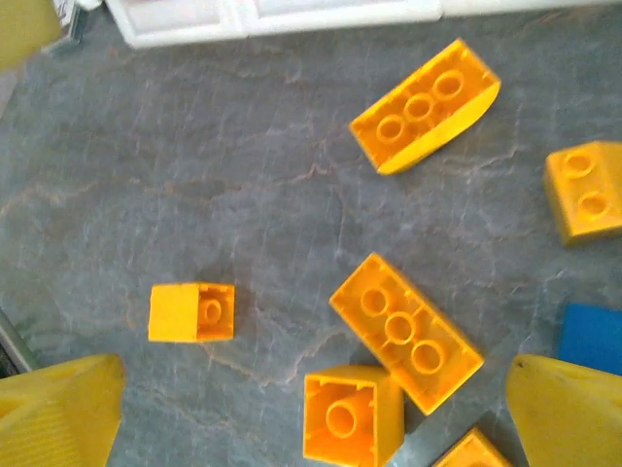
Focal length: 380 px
Work out how far the spot at pixel x=47, y=184 is from the camera's viewpoint. Measure in millimetres. 371 millimeters
Can you estimate how far the spot at pixel x=410, y=154 is from the spot at pixel x=540, y=195? Measure in millimetres. 60 millimeters
Identify whichever of the spot at pixel x=540, y=195 and the spot at pixel x=343, y=329 lies farther from the camera. the spot at pixel x=343, y=329
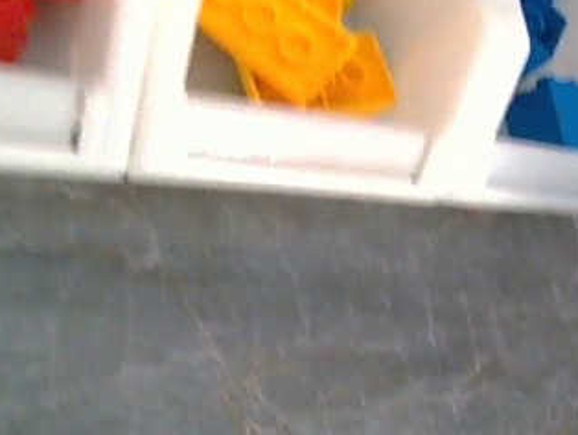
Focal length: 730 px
Work out how far the spot at pixel x=413, y=192 is from the camera's viewpoint. Measure in millimetres. 271 millimeters
Can you estimate how far the spot at pixel x=175, y=236 is from the spot at pixel x=186, y=168? Measure in millimetres. 35 millimeters
Identify whichever of the spot at pixel x=354, y=356 and the spot at pixel x=186, y=168 lies farther from the camera. the spot at pixel x=354, y=356
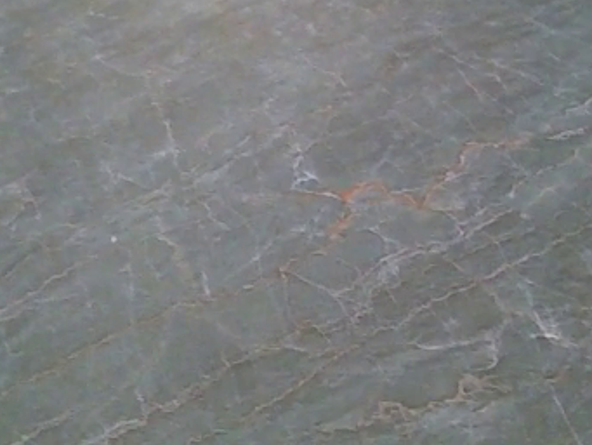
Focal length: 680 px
Work out how far the spot at pixel x=480, y=265 is from the camera's viewpoint. Measure in millimetres. 215 millimeters
Can you estimate how far the spot at pixel x=266, y=435 is from the spot at pixel x=11, y=202? Measure in millimetres. 149 millimeters
Identify whichever of the spot at pixel x=146, y=358 and the spot at pixel x=11, y=202 lies farther from the camera. the spot at pixel x=11, y=202
